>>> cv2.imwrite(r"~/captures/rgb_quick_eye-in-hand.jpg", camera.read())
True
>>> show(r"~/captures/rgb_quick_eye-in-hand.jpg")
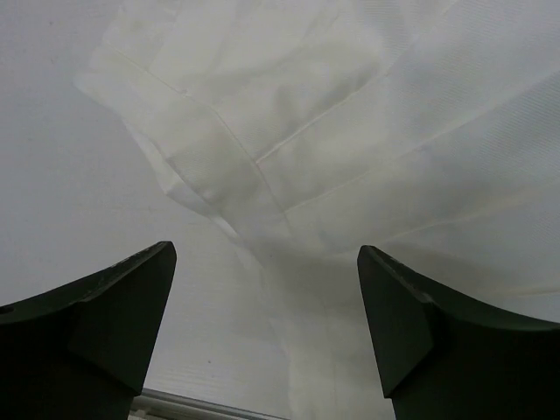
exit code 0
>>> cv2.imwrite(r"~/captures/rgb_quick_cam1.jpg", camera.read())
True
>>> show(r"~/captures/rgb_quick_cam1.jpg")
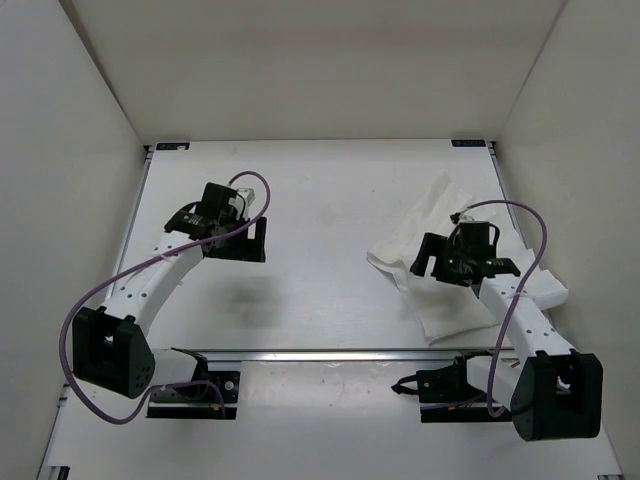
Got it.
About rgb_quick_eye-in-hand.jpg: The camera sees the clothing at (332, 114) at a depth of 18.2 cm.
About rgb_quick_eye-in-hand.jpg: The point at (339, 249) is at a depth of 20.3 cm.
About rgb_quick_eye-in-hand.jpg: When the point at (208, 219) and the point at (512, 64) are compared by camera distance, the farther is the point at (208, 219).
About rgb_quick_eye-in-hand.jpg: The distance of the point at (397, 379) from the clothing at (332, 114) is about 13.1 cm.
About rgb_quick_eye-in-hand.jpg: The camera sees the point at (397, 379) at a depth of 10.2 cm.
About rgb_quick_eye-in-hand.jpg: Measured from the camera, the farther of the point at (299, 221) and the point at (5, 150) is the point at (5, 150).
